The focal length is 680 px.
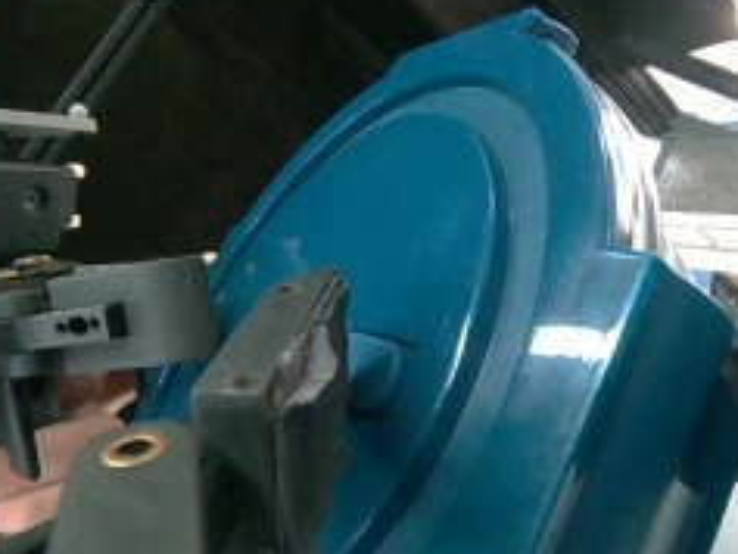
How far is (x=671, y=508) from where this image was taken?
72 mm

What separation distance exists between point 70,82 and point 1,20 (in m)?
0.113

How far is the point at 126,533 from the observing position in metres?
0.057

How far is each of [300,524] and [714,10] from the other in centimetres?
137.5

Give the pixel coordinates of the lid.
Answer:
(434, 266)

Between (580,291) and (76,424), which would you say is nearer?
(580,291)

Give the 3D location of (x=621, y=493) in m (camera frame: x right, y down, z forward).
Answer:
(0.026, 0.023, 0.067)

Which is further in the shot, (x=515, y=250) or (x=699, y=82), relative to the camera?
(x=699, y=82)

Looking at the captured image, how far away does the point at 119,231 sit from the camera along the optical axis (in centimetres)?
115.0

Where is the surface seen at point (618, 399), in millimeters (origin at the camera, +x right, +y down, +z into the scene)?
(25, 13, 66)

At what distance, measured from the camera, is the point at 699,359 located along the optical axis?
71mm

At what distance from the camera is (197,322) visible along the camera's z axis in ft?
0.540

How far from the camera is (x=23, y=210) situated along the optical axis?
9.56 inches

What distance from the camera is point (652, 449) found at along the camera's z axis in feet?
0.226

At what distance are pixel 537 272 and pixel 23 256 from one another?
0.700 ft

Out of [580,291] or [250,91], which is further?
[250,91]

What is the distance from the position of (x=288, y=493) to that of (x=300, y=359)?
15 millimetres

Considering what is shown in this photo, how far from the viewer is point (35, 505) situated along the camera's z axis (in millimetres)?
240
